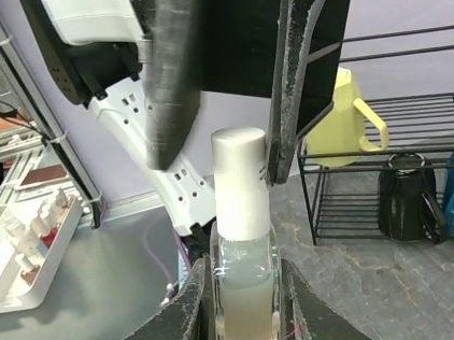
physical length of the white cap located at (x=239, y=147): 3.2 cm
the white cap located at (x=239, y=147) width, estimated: 1.4 cm
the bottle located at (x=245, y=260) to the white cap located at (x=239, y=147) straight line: 3.4 cm
